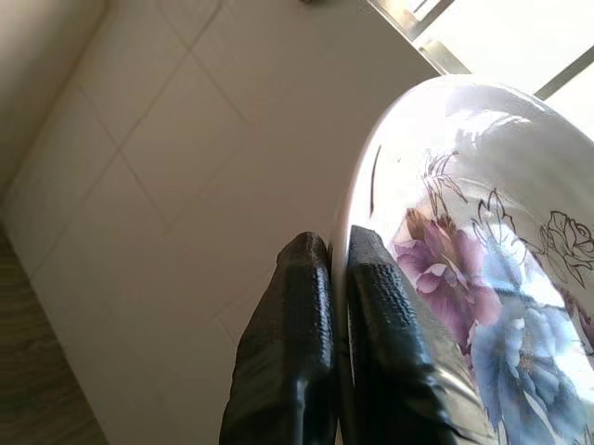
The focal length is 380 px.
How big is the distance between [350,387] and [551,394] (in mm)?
106

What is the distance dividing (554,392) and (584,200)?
0.284 ft

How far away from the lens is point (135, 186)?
28.28 inches

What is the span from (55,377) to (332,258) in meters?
0.982

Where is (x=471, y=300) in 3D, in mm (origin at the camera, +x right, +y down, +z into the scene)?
(63, 30, 132)

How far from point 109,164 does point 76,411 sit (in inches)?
21.46

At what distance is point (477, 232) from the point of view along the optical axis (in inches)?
6.03

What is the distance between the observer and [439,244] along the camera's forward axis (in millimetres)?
138

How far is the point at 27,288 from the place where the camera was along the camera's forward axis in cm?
88.1

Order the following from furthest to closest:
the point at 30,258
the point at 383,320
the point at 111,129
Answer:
the point at 30,258 > the point at 111,129 > the point at 383,320

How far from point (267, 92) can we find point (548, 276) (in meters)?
0.474

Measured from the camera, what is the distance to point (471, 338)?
0.406ft

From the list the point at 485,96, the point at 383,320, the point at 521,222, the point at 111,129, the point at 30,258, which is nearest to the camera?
the point at 383,320

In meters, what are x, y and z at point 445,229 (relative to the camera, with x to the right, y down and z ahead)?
(0.058, 0.005, 0.143)

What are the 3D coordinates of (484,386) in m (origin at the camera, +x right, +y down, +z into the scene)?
(0.061, 0.055, 0.120)

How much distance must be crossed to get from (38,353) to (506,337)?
98.4 cm

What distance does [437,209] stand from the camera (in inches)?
5.70

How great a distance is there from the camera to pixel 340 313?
7.3cm

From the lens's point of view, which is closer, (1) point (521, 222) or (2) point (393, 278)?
(2) point (393, 278)

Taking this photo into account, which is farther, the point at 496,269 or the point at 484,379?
the point at 496,269

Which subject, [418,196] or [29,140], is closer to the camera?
[418,196]

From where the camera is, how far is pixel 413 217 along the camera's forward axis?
13.6cm

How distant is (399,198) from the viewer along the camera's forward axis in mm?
132
